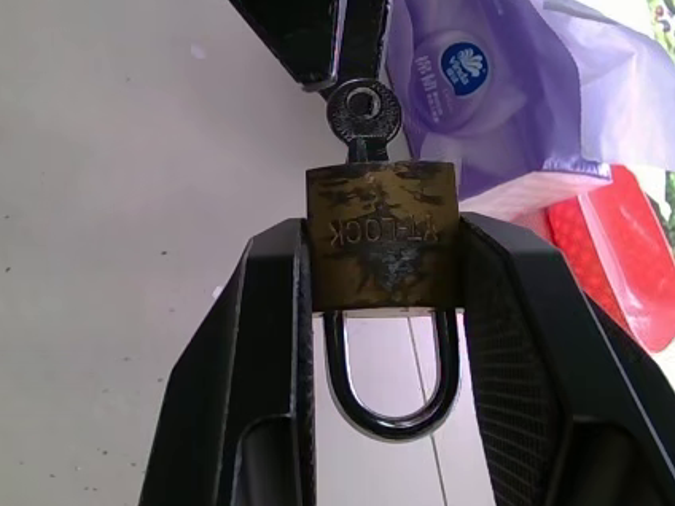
Please tell me the depth of the padlock as seen from the camera. Answer in a sentence.
It's 9.5 centimetres away.
how wide the padlock is? Tell me briefly.
Maybe 2.2 centimetres.
